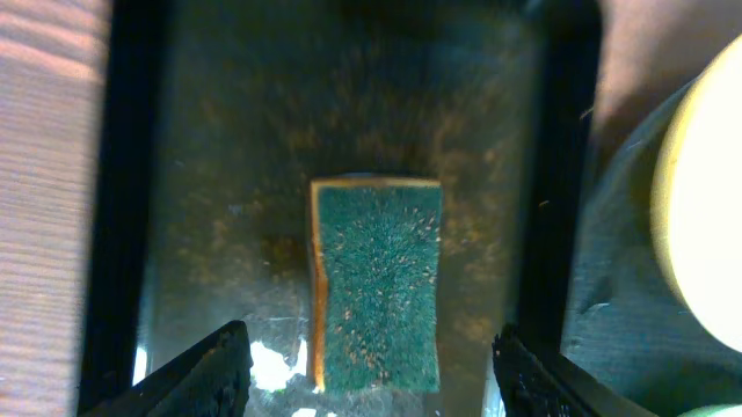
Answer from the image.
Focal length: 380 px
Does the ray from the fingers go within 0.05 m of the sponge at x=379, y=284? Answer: Yes
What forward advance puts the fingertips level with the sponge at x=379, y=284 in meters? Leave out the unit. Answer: 0.052
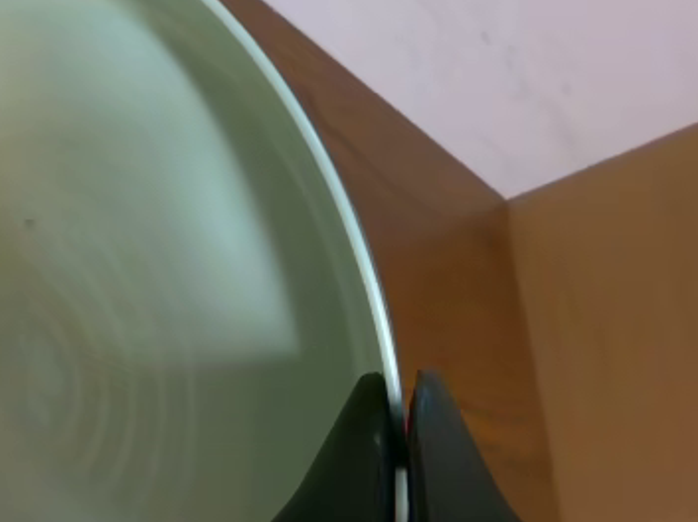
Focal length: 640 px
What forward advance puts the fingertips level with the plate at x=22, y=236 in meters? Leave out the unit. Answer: 0.041
